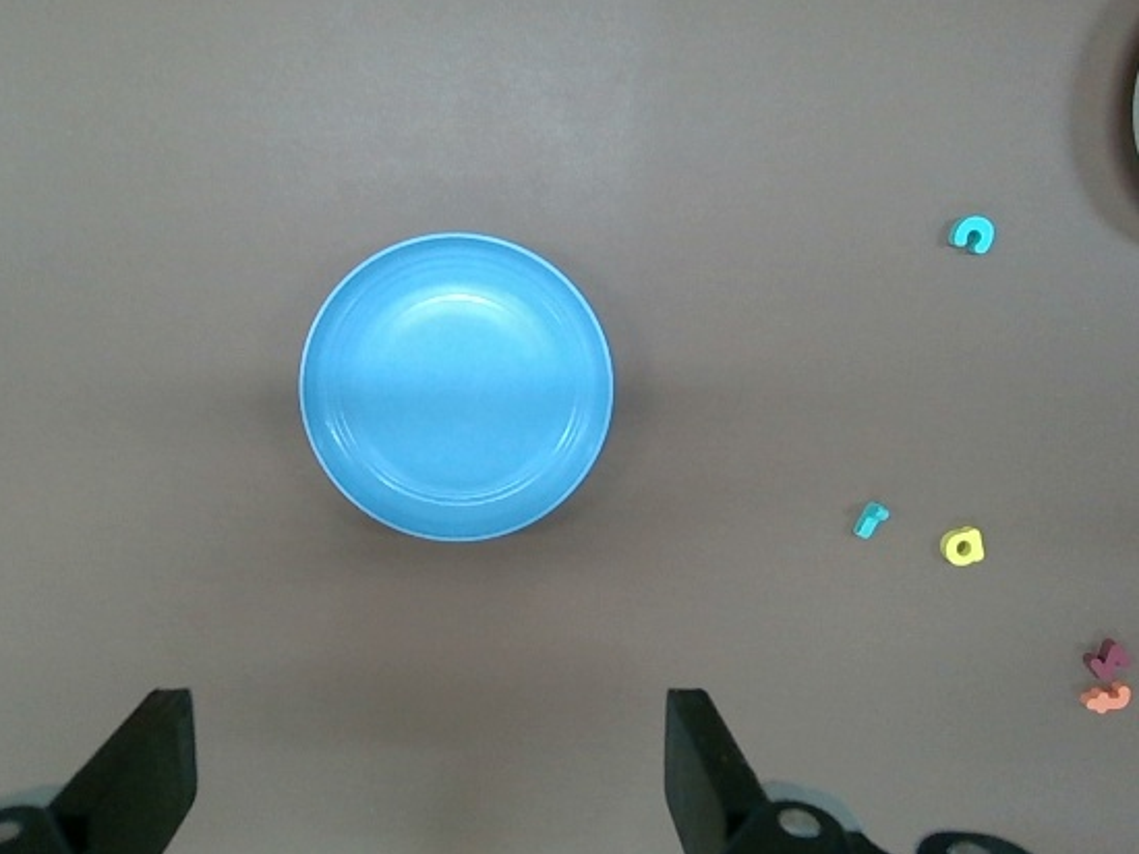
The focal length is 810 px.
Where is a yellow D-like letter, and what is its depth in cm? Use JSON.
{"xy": [961, 544], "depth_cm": 55.5}
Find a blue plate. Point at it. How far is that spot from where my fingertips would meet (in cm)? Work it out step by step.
Where the fingertips would meet: pixel (432, 706), depth ≈ 16.4 cm
Blue plate: pixel (456, 361), depth ≈ 52.1 cm
Ahead = object depth - fingertip depth = 52.1 - 16.4 = 35.7 cm
Right of the fingertips ≈ -0.7 cm
Down from the fingertips ≈ -8.9 cm
Straight-line distance = sqrt(ahead^2 + right^2 + down^2) = sqrt(35.7^2 + (-0.7)^2 + (-8.9)^2) = 36.8 cm
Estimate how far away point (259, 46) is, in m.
0.487
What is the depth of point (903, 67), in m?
0.491
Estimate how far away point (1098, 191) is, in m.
0.508
